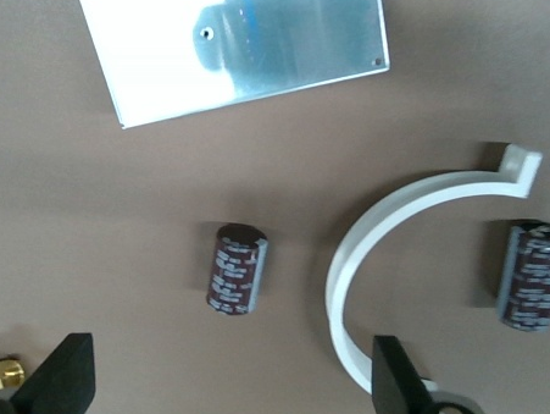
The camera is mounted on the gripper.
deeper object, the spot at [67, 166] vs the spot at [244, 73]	the spot at [67, 166]
